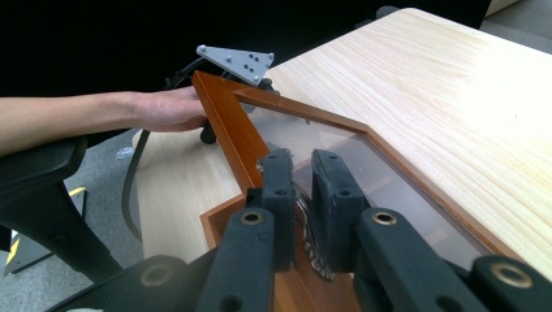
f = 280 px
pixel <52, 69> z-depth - 75.4 centimetres
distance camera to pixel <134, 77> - 86.4 centimetres
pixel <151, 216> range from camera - 37.2 centimetres
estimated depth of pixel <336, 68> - 49.3 centimetres
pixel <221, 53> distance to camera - 30.3 centimetres
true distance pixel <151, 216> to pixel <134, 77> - 64.6 centimetres
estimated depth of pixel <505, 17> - 155.2 centimetres
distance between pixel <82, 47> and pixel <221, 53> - 67.4 centimetres
